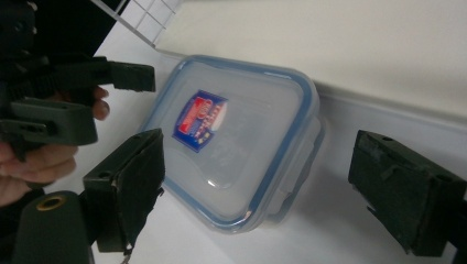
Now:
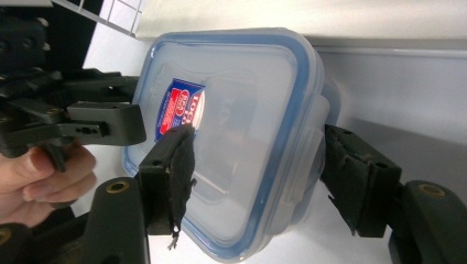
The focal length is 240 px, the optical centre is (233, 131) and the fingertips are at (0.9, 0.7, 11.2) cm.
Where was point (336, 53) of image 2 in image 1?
[325, 97]
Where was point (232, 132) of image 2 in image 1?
[247, 138]
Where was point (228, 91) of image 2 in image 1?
[248, 107]
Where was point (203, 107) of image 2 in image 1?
[224, 114]
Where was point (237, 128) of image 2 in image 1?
[251, 135]
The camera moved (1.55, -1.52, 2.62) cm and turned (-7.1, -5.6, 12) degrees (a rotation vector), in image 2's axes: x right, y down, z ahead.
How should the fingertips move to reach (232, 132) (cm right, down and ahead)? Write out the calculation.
In image 1: (247, 138)
Lens distortion: small
Corrected for the turn = (247, 138) rotated by (7.1, 5.6, -12) degrees = (269, 103)
Shift in x = 269 - 232 = 37 px
Pixels from centre = 269 - 233 = 36 px
Depth = (focal length × move right - pixels from centre × move ahead) / shift = (240 × 1.55 - 36 × 2.62) / 37 = (372 - 94.32) / 37 = 277.68 / 37 = 7.5 cm
Right of the camera = (x - centre x) × depth / focal length = (232 - 233) × 7.5 / 240 = 0.0 cm
Down from the camera = (y - centre y) × depth / focal length = (132 - 131) × 7.5 / 240 = 0.0 cm
Offset = (right, down, depth) - fingertips = (0.0, 0.0, 7.5) - (0.9, 0.7, 11.2) = (-0.9, -0.7, -3.7) cm
Between the fingers? maybe
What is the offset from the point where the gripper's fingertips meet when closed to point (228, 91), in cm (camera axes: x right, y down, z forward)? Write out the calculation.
In image 1: (248, 107)
Lens distortion: small
Corrected for the turn = (248, 107) rotated by (7.1, 5.6, -12) degrees = (264, 71)
Shift in x = 264 - 228 = 36 px
Pixels from centre = 264 - 233 = 31 px
Depth = (focal length × move right - pixels from centre × move ahead) / shift = (240 × 1.55 - 31 × 2.62) / 36 = (372 - 81.22) / 36 = 290.78 / 36 = 8.1 cm
Right of the camera = (x - centre x) × depth / focal length = (228 - 233) × 8.1 / 240 = -0.2 cm
Down from the camera = (y - centre y) × depth / focal length = (91 - 131) × 8.1 / 240 = -1.4 cm
Offset = (right, down, depth) - fingertips = (-0.2, -1.4, 8.1) - (0.9, 0.7, 11.2) = (-1.1, -2.1, -3.1) cm
Between the fingers? no
